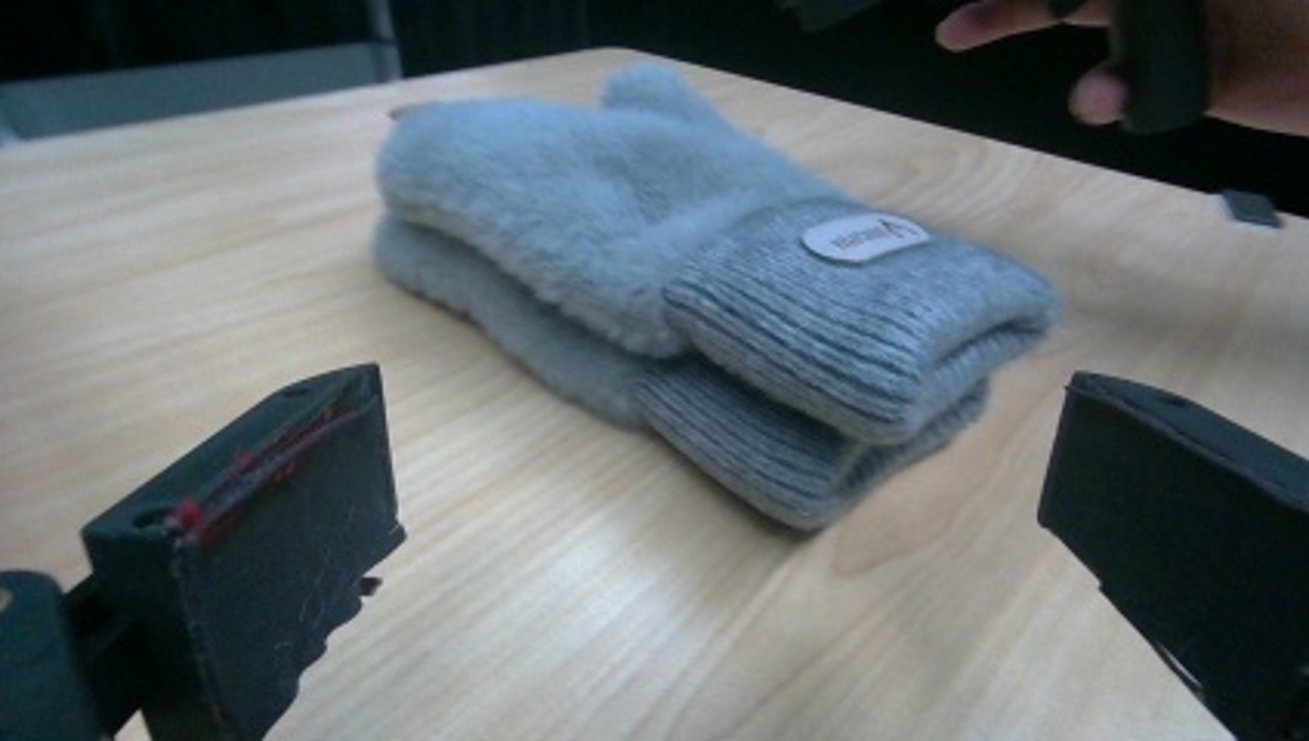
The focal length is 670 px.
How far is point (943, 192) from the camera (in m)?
0.36
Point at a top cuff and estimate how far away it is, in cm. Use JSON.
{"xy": [862, 236], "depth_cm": 15.5}
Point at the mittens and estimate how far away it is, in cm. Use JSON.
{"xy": [618, 233], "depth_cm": 17.8}
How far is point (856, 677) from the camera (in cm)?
13.5
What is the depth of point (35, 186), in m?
0.32
